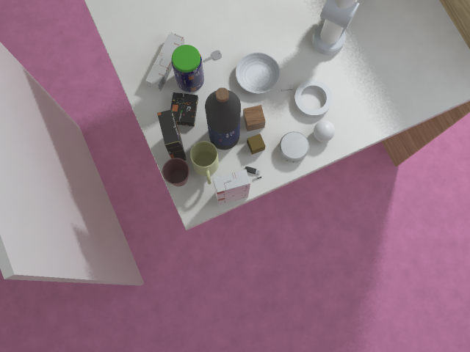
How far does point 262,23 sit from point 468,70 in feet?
2.081

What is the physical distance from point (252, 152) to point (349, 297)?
3.726 feet

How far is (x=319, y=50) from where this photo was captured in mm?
1471

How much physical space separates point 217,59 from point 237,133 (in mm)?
282

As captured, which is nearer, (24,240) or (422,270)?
(24,240)

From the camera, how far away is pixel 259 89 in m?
1.449

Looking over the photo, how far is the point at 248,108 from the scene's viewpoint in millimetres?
1388

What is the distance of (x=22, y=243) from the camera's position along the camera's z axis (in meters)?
1.004

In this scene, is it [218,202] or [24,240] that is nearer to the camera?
[24,240]

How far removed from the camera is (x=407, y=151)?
2.173 m

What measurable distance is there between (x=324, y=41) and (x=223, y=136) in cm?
44.5

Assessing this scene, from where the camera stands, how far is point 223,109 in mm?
1155

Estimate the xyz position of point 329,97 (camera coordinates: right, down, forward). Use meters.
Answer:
(0.274, -0.227, 1.426)

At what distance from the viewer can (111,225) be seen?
81.93 inches

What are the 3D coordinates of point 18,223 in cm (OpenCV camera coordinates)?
(-45.6, 10.0, 103.5)

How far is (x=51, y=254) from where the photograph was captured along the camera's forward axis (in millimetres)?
1148

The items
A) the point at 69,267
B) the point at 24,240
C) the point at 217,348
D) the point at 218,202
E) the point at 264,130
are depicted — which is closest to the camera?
the point at 24,240

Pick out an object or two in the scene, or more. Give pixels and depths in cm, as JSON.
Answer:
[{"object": "block", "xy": [255, 144], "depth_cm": 137.7}, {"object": "bottle", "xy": [223, 118], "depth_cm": 117.6}]
